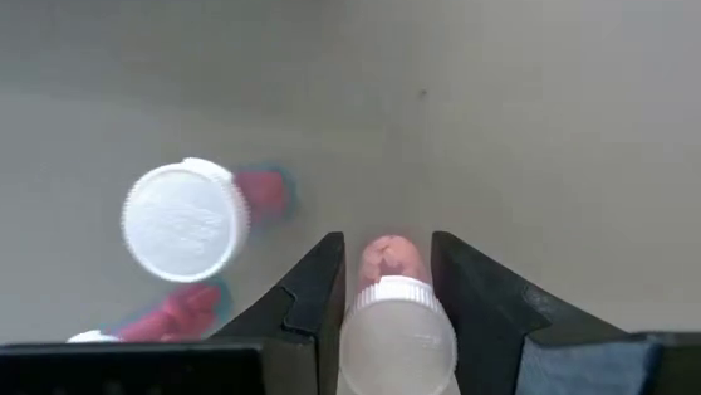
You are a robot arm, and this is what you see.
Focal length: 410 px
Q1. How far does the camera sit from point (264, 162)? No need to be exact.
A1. 0.15 meters

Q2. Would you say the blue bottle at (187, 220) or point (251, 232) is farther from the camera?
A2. point (251, 232)

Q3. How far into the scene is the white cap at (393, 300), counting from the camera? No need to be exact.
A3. 0.08 meters

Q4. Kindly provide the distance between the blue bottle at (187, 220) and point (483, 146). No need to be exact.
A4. 0.10 meters

